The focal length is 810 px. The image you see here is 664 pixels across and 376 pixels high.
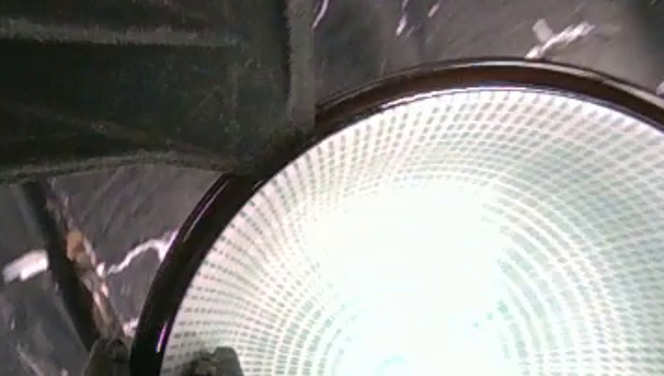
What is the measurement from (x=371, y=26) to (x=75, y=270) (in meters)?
0.104

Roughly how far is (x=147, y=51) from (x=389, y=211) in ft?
0.211

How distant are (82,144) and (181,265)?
0.127 ft

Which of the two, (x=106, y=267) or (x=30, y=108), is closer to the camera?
(x=30, y=108)

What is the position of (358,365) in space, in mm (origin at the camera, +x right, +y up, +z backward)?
(5, -35, -157)

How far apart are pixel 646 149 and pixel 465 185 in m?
0.029

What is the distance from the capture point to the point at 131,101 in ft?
0.345

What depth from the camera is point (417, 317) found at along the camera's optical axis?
0.158m

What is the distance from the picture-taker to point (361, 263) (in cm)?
15.4

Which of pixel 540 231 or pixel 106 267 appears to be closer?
pixel 540 231

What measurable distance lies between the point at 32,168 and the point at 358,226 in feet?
0.229

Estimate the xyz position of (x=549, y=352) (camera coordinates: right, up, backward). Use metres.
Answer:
(0.041, -0.032, -0.158)

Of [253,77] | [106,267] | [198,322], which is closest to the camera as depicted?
[253,77]

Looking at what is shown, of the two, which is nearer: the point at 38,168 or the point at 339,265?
the point at 38,168

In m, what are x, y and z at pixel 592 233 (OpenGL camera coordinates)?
(0.046, -0.009, -0.153)

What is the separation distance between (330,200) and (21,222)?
0.389 feet

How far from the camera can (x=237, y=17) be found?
0.103 m

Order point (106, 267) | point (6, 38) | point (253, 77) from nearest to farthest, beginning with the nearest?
point (6, 38) < point (253, 77) < point (106, 267)

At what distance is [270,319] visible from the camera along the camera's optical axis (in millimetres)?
147

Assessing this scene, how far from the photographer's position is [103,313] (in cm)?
22.0

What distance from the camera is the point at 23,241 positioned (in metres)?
0.224

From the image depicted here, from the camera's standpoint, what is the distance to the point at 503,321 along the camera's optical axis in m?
0.159

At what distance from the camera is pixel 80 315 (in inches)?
8.71
